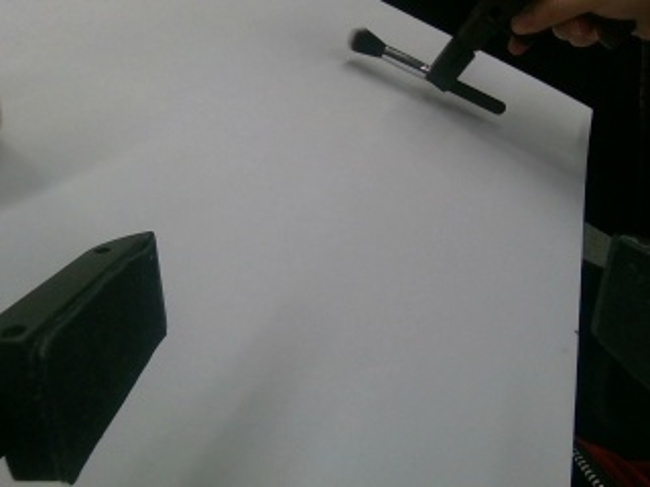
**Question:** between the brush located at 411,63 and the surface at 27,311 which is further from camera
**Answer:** brush located at 411,63

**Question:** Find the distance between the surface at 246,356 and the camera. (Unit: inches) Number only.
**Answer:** 6.9

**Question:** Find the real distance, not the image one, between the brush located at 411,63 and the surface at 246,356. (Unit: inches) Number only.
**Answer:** 12.4

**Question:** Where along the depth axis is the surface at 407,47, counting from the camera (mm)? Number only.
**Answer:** 469

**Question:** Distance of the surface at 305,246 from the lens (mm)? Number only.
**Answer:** 229

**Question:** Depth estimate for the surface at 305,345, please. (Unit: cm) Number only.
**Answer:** 18.8

